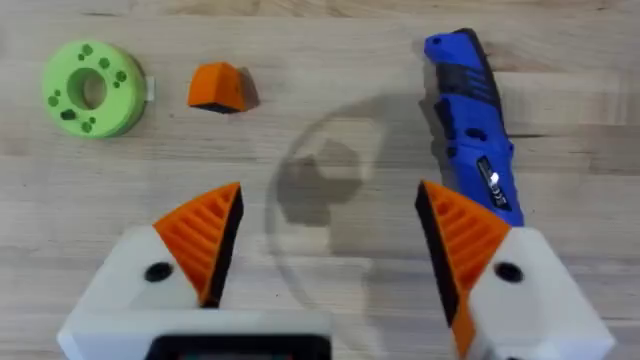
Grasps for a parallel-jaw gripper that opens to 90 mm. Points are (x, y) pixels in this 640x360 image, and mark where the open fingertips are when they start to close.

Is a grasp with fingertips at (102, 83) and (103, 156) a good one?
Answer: Yes

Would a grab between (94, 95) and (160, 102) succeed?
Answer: Yes

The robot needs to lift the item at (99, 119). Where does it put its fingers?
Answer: [[100, 88], [107, 33]]

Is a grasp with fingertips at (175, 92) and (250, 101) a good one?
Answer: Yes

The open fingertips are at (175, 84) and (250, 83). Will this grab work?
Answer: Yes

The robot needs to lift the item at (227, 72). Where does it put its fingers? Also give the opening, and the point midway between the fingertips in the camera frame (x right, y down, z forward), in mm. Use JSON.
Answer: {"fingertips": [[190, 123], [232, 51]], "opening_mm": 66, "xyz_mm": [-90, -69, 290]}

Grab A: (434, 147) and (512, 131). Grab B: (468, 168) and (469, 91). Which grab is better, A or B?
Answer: A

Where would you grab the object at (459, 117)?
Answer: [[430, 139], [507, 121]]

